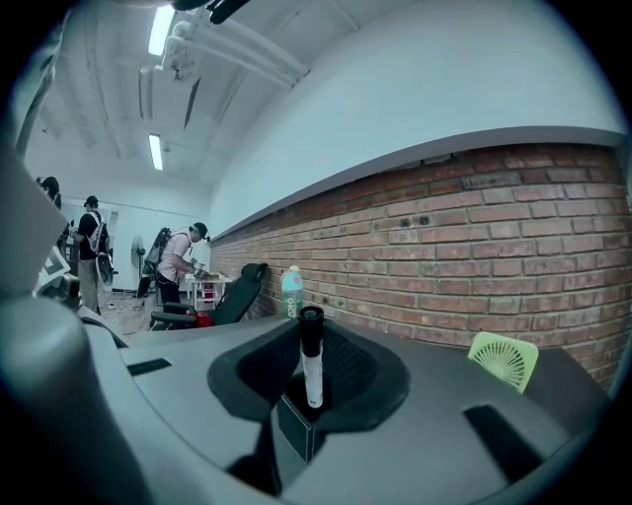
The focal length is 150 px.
**What's the distance to point column 393, row 226 from the camera position? [cm]**
56.2 cm

**Checking: how far is point column 404, row 151 from my camera right now? [cm]**
42.5 cm

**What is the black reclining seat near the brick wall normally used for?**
It is normally used for sitting on.

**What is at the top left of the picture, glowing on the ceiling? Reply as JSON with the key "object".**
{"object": "ceiling lights"}

**Ranking point column 264, row 248 and the single marker located at column 313, row 367 by distance from the camera, which comes out farther?**
point column 264, row 248

**Please give distance of point column 365, row 129 from the single marker located at column 313, row 367. [cm]**
76.6 cm

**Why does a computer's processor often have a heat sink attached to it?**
A heat sink draws heat away from the processor so that it doesn't overheat.

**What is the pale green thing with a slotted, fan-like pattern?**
A plastic basket

